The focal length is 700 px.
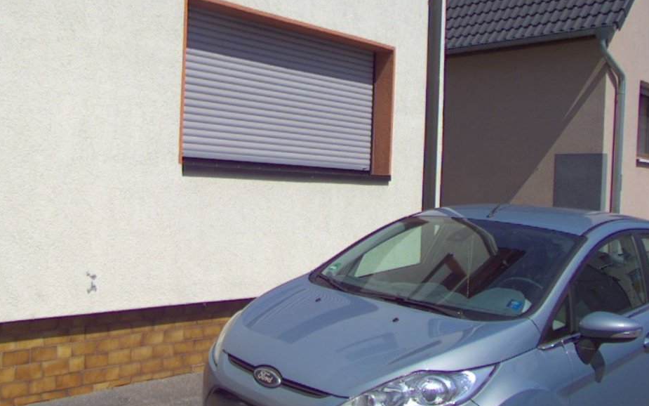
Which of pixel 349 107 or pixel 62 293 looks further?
pixel 349 107

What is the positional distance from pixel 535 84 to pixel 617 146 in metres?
1.55

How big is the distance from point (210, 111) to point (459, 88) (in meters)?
8.55

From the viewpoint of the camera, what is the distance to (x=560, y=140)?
12382mm

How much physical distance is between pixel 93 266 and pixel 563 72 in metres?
9.69

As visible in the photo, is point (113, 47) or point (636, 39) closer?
point (113, 47)

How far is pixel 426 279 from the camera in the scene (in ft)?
16.6

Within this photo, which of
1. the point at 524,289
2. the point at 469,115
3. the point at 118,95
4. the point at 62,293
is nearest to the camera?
the point at 62,293

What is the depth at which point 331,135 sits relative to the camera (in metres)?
6.73

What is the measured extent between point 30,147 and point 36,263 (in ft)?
2.36

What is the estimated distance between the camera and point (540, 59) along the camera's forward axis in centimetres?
1256

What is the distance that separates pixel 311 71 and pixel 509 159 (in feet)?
23.3

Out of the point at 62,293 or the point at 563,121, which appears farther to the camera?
the point at 563,121

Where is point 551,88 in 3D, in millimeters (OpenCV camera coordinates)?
(3581, -1808, 12448)

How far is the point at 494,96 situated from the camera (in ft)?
42.6

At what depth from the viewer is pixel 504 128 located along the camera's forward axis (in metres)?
12.9

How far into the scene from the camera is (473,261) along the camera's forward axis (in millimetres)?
5404

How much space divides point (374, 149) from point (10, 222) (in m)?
4.04

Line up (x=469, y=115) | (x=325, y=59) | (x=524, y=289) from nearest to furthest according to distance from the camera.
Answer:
(x=524, y=289)
(x=325, y=59)
(x=469, y=115)

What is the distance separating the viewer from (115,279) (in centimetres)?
471

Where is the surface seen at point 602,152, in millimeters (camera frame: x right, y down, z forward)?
(4180, -762, 11977)

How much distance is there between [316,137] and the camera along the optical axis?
660cm

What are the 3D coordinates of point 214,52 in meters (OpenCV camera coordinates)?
(-0.90, -1.17, 5.59)
